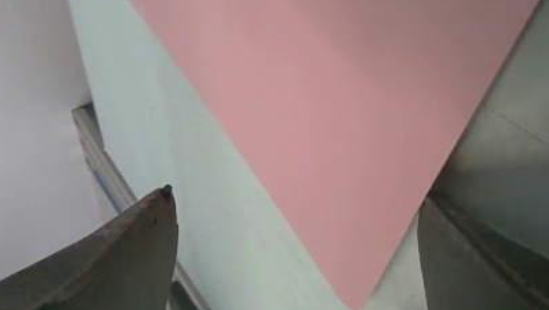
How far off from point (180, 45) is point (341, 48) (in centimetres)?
11.9

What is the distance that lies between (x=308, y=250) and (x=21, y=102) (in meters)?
0.41

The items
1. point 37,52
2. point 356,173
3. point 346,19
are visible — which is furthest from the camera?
point 37,52

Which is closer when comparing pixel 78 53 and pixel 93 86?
pixel 93 86

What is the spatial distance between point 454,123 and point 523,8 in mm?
34

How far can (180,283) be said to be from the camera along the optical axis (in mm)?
460

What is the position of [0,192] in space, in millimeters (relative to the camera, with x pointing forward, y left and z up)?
(603, 274, -37)

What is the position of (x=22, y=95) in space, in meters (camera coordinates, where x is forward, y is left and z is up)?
(0.543, 0.229, 0.054)

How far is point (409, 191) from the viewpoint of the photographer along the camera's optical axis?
0.501 ft

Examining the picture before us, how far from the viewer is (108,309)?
0.10 m

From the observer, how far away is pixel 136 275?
0.11 m

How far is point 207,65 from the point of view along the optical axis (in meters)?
0.24

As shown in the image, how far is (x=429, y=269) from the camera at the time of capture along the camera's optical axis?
0.13 meters

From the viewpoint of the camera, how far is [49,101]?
565 mm

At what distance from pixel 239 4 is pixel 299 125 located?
0.04 metres

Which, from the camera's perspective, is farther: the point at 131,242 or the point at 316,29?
the point at 316,29

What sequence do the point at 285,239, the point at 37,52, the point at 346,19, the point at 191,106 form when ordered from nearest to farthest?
the point at 346,19 < the point at 285,239 < the point at 191,106 < the point at 37,52

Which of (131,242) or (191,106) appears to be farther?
(191,106)

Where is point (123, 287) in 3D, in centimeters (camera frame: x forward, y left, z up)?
(10.4, 2.6, -2.3)

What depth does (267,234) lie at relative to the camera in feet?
0.84

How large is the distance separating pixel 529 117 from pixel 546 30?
18 mm

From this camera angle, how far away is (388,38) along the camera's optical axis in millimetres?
135

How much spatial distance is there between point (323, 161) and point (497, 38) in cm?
8.7
